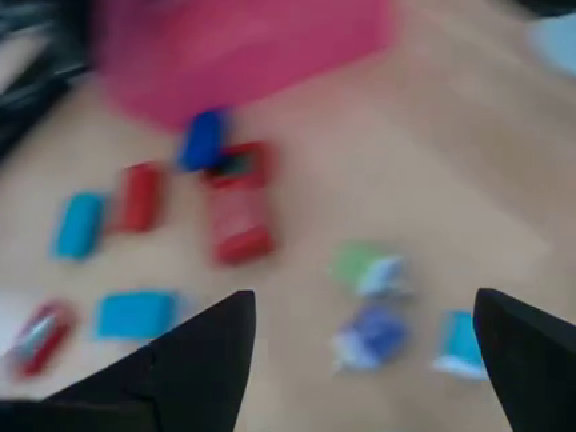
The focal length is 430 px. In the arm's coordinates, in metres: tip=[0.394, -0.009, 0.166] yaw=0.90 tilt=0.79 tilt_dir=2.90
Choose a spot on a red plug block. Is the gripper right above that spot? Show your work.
Red plug block: at (235, 179)
Where the gripper would land: (455, 355)
Error right in the picture ≈ -0.154 m
Error up in the picture ≈ 0.137 m
Picture right, in the arm's axes = (cos(yaw), sin(yaw)) = (cos(0.90), sin(0.90)) = (0.622, 0.783)
Picture up, in the arm's axes = (-sin(yaw), cos(yaw)) = (-0.783, 0.622)
Move = error right * picture right + error up * picture up = -0.154 * (0.622, 0.783) + 0.137 * (-0.783, 0.622) = (-0.203, -0.035) m
New position = tip + move = (0.394, -0.009) + (-0.203, -0.035) = (0.191, -0.044) m
Distance to move = sqrt((-0.203)^2 + (-0.035)^2) = 0.206 m
Lined up (within 0.02 m)? 0.206 >= 0.02, so no
